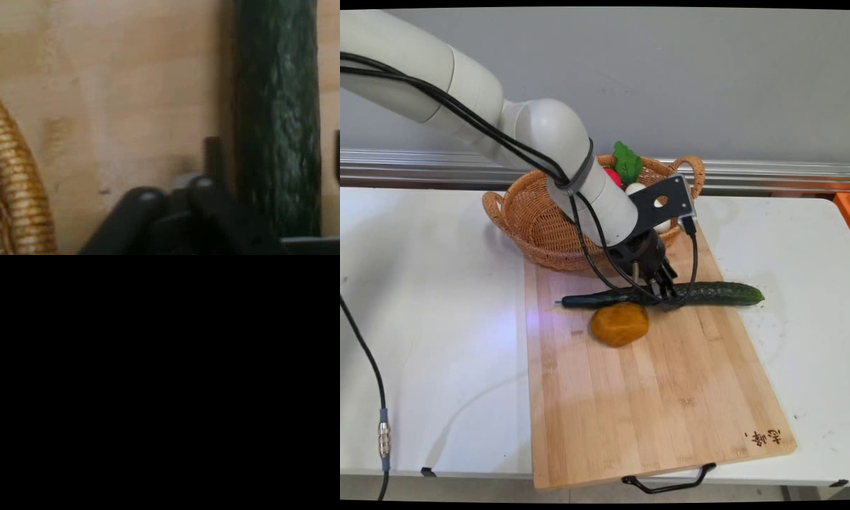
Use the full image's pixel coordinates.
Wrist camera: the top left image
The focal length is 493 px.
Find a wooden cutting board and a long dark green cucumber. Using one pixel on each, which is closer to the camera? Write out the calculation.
Wooden cutting board: pixel (132, 62), depth ≈ 25.0 cm
Long dark green cucumber: pixel (279, 45), depth ≈ 20.7 cm
Compare the depths: 20.7 < 25.0
Closer: long dark green cucumber
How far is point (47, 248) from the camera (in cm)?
15.7
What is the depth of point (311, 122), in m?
0.202
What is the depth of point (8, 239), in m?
0.218
